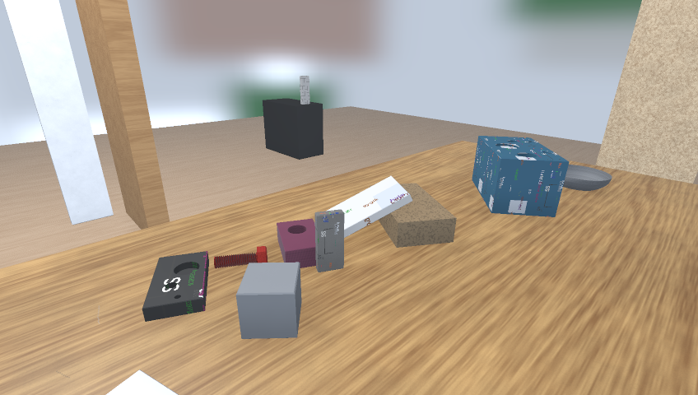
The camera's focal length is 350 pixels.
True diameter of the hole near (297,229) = 20 mm
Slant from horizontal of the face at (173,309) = 90 deg
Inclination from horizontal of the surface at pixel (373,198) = 27 deg
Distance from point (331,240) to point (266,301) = 98 mm
